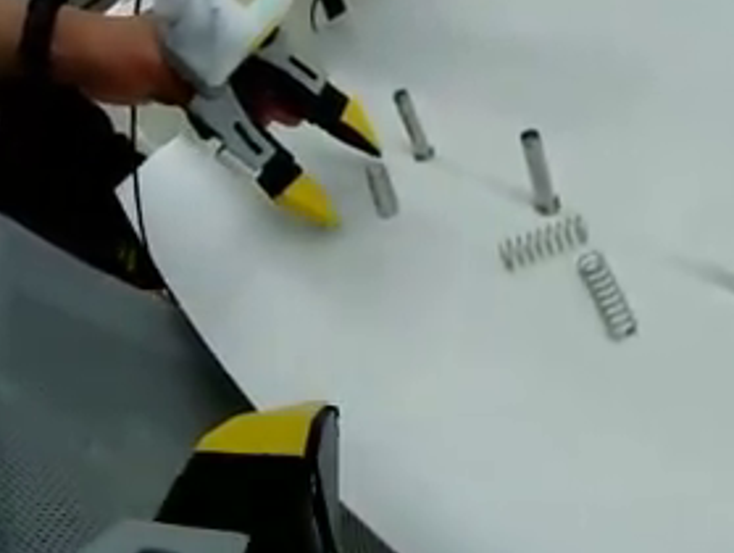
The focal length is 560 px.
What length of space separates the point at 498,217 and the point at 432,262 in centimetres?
5.2

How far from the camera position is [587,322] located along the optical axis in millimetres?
275

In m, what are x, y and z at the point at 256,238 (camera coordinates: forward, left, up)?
(0.444, 0.090, 0.027)

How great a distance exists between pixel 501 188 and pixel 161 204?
35.8 cm

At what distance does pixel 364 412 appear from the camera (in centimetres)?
30.2

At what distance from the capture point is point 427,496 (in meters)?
0.26

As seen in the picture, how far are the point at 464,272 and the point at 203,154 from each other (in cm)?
36.9

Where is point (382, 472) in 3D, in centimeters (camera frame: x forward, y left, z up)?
(27.4, -0.2, -9.9)

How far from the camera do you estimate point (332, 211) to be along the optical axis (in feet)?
1.28

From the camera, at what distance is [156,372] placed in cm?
37.9

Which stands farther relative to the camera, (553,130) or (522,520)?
(553,130)

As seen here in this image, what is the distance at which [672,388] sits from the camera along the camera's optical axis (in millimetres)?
231

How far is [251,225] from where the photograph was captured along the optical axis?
459 millimetres

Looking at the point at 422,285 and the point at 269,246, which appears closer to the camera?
the point at 422,285

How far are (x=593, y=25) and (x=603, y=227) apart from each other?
10.60 inches

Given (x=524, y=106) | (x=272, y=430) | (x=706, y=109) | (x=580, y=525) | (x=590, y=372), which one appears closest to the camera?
(x=272, y=430)

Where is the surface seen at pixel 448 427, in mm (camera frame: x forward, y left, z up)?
(274, -37, -76)

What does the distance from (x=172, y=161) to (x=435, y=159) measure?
341 millimetres

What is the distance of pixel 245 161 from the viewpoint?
0.36 m

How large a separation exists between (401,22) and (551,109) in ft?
0.97

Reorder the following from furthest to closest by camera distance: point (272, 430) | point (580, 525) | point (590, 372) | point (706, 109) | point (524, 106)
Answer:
point (524, 106) → point (706, 109) → point (590, 372) → point (580, 525) → point (272, 430)

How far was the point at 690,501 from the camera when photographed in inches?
7.75

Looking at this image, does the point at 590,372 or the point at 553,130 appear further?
the point at 553,130
